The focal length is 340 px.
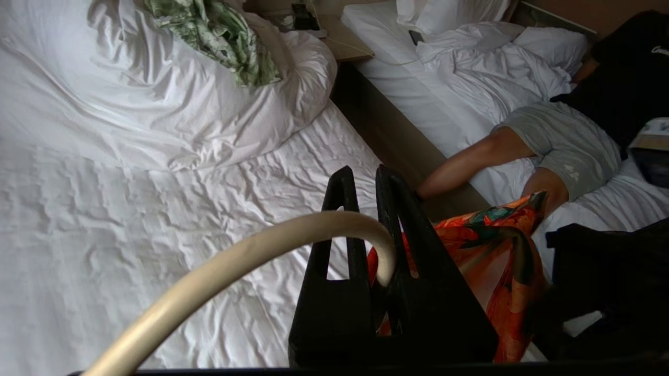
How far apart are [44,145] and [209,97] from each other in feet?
1.575

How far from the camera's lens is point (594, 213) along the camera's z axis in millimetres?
1211

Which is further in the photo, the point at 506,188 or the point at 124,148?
the point at 506,188

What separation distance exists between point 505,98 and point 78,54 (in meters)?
1.567

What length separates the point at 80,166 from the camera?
37.47 inches

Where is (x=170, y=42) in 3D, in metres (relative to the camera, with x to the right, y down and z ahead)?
(-0.420, -0.392, 0.867)

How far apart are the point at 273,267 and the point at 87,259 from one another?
0.438 metres

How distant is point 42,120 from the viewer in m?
0.900

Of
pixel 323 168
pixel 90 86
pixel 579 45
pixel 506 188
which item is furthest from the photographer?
pixel 579 45

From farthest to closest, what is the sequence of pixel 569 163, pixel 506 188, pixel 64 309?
pixel 506 188 → pixel 569 163 → pixel 64 309

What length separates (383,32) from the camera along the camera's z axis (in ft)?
6.219

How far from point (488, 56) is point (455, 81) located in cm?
23.3

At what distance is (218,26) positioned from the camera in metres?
0.915

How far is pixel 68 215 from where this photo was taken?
857 millimetres

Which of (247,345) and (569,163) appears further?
(569,163)

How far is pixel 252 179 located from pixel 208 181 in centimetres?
12.9

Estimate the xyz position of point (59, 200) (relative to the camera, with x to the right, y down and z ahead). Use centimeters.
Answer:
(-71.2, 1.5, 87.8)

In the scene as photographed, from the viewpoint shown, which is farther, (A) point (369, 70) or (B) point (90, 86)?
(A) point (369, 70)

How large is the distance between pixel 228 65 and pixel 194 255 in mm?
517

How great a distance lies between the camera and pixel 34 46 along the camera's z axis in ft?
2.766

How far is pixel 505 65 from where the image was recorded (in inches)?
64.40

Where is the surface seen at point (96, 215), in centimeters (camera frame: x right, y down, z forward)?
(-61.4, 5.6, 87.4)

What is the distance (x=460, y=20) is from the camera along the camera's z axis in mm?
1885
